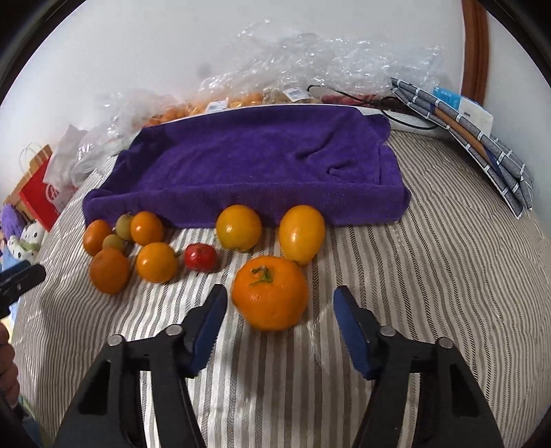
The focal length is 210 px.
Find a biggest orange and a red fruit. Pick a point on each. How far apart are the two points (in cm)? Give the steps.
Biggest orange: at (270, 286), depth ≈ 10.3 cm
Red fruit: at (199, 257), depth ≈ 13.9 cm
Gap across the image ≈ 5.2 cm
Depth gap = 13.9 - 10.3 = 3.6 cm
Distance = √(gap across the image² + depth gap²) = √(5.2² + 3.6²) = 6.3 cm
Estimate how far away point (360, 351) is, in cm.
7.0
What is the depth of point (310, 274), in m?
0.142
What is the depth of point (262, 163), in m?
0.227
